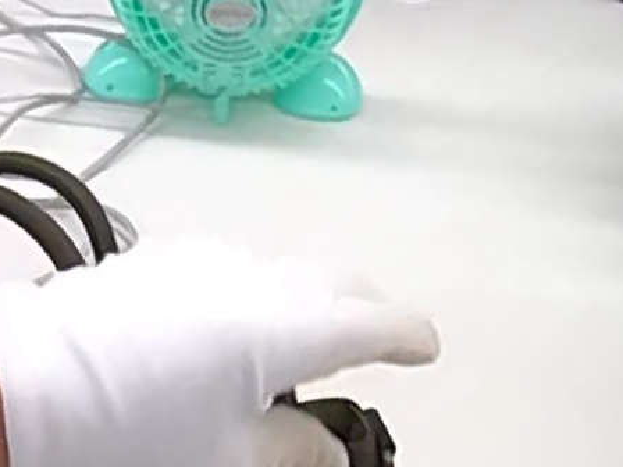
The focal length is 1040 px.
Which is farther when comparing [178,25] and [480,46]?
[480,46]

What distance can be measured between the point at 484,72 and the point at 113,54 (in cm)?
37.8

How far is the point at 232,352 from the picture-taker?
12.27 inches

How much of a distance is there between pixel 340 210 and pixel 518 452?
261mm

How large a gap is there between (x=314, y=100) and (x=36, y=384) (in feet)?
2.165

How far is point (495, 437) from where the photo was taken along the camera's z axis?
59.2 cm

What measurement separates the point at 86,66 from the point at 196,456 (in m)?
0.685

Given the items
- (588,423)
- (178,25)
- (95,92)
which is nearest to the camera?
(588,423)

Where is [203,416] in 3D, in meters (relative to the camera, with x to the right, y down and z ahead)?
(-0.032, 0.055, 0.316)

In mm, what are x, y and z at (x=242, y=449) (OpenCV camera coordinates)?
(-22, 67, 330)

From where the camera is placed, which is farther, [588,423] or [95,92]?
[95,92]

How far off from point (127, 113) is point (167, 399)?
2.010ft

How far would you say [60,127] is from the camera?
0.893 m

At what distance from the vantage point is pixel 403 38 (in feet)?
3.813

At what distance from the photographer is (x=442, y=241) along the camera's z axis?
2.554 ft

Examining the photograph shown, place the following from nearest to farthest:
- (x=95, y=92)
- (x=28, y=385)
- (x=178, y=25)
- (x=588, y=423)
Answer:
1. (x=28, y=385)
2. (x=588, y=423)
3. (x=178, y=25)
4. (x=95, y=92)

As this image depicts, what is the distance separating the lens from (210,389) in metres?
0.313

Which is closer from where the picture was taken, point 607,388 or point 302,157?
point 607,388

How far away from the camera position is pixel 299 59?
34.43 inches

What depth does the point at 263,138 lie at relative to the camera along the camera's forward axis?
2.903 feet

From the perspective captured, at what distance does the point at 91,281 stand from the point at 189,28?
1.756 feet

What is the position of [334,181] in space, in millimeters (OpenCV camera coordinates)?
(18, -42, 833)

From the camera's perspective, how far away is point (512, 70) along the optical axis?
3.527 ft
